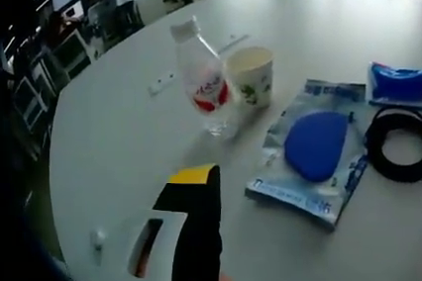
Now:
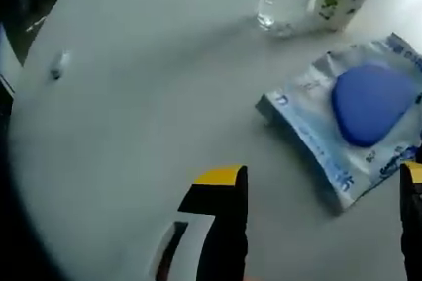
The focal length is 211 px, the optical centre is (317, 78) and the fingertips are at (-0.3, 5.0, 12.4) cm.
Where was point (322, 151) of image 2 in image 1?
[299, 198]
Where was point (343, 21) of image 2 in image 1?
[266, 97]
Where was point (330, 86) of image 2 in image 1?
[282, 153]
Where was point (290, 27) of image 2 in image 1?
[234, 124]
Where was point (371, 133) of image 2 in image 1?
[327, 166]
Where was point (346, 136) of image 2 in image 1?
[310, 178]
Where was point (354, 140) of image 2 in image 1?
[316, 178]
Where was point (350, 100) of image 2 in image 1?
[300, 154]
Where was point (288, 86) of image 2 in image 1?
[257, 171]
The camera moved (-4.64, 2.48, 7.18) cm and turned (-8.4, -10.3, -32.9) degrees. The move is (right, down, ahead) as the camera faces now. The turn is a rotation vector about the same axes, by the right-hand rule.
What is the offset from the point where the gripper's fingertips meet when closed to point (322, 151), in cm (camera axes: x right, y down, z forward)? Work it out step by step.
Same point in image 1: (299, 198)
Lens distortion: too large to triangulate
Depth ≈ 15.3 cm
Right of the camera ≈ 0.3 cm
Down from the camera ≈ 5.5 cm
Offset = (right, down, depth) - fingertips = (0.3, 5.5, 15.3) - (-0.3, 5.0, 12.4) = (0.6, 0.5, 2.9) cm
If I closed now, would that point be between the fingertips? no
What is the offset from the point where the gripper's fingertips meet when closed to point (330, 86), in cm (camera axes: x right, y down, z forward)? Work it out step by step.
Same point in image 1: (282, 153)
Lens distortion: too large to triangulate
Depth ≈ 20.0 cm
Right of the camera = (x - centre x) · depth / focal length = (330 - 317) · 20.0 / 211 = 1.2 cm
Down from the camera = (y - centre y) · depth / focal length = (86 - 78) · 20.0 / 211 = 0.8 cm
Offset = (right, down, depth) - fingertips = (1.2, 0.8, 20.0) - (-0.3, 5.0, 12.4) = (1.5, -4.2, 7.6) cm
If I closed now, would that point be between the fingertips? no
